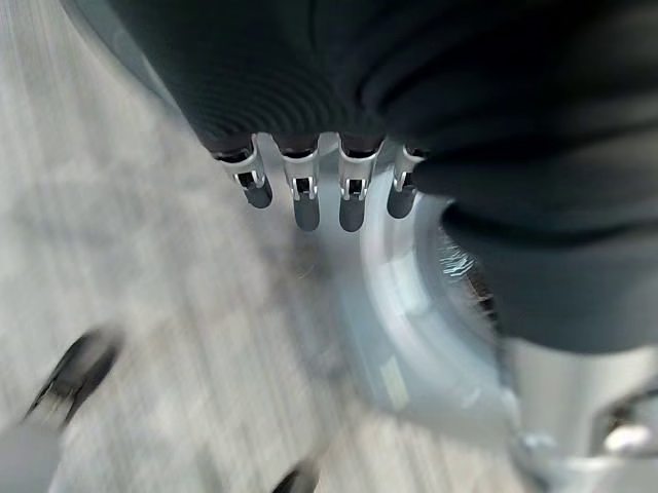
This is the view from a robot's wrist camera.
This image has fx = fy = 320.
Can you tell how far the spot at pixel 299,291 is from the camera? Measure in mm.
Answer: 667 mm or so.
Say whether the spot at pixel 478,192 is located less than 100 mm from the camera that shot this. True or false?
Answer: true
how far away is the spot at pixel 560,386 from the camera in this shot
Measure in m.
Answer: The camera is 0.075 m from the spot at pixel 560,386.
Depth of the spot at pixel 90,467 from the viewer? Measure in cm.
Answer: Looks like 51.6 cm.
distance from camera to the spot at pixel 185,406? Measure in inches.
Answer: Somewhere near 22.5 in.
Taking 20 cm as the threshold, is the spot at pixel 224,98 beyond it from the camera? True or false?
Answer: false
